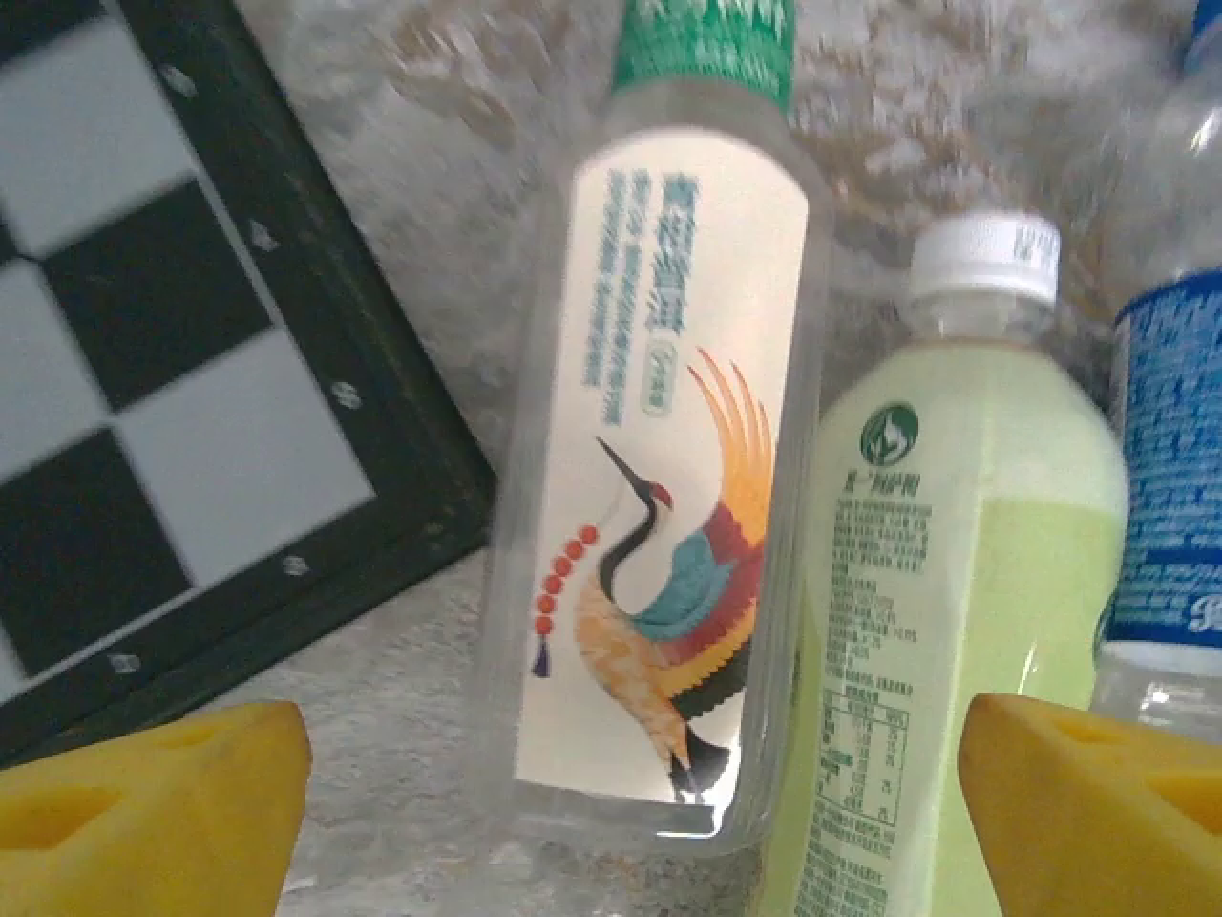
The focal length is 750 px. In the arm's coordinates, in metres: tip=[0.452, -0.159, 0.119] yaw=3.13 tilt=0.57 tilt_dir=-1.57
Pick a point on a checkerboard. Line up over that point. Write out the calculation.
Checkerboard: pixel (174, 383)
Where the gripper would land: (632, 693)
Offset right in the picture ≈ -0.096 m
Offset up in the picture ≈ 0.059 m
Picture right, in the arm's axes = (cos(yaw), sin(yaw)) = (cos(3.13), sin(3.13)) = (-1.000, 0.012)
Picture up, in the arm's axes = (-sin(yaw), cos(yaw)) = (-0.012, -1.000)
Move = offset right · picture right + offset up · picture up = -0.096 · (-1.000, 0.012) + 0.059 · (-0.012, -1.000) = (0.095, -0.060) m
Target = tip + move = (0.452, -0.159) + (0.095, -0.060) = (0.547, -0.219) m
Distance to move = √(0.095² + (-0.060)²) = 0.112 m
Lined up before the move (within 0.02 m)? 0.112 ≥ 0.02, so no
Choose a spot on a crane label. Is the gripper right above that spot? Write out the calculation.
Crane label: pixel (659, 478)
Where the gripper would land: (632, 693)
Offset right in the picture ≈ 0.005 m
Offset up in the picture ≈ 0.036 m
Picture right, in the arm's axes = (cos(yaw), sin(yaw)) = (cos(3.13), sin(3.13)) = (-1.000, 0.012)
Picture up, in the arm's axes = (-sin(yaw), cos(yaw)) = (-0.012, -1.000)
Move = offset right · picture right + offset up · picture up = 0.005 · (-1.000, 0.012) + 0.036 · (-0.012, -1.000) = (-0.005, -0.036) m
Target = tip + move = (0.452, -0.159) + (-0.005, -0.036) = (0.447, -0.195) m
Distance to move = √((-0.005)² + (-0.036)²) = 0.036 m
Lined up (within 0.02 m)? 0.036 ≥ 0.02, so no
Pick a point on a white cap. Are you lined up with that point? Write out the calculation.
White cap: pixel (986, 256)
Where the gripper would land: (632, 693)
Offset right in the picture ≈ 0.071 m
Offset up in the picture ≈ 0.083 m
Picture right, in the arm's axes = (cos(yaw), sin(yaw)) = (cos(3.13), sin(3.13)) = (-1.000, 0.012)
Picture up, in the arm's axes = (-sin(yaw), cos(yaw)) = (-0.012, -1.000)
Move = offset right · picture right + offset up · picture up = 0.071 · (-1.000, 0.012) + 0.083 · (-0.012, -1.000) = (-0.072, -0.082) m
Target = tip + move = (0.452, -0.159) + (-0.072, -0.082) = (0.380, -0.241) m
Distance to move = √((-0.072)² + (-0.082)²) = 0.109 m
Lined up (within 0.02 m)? 0.109 ≥ 0.02, so no
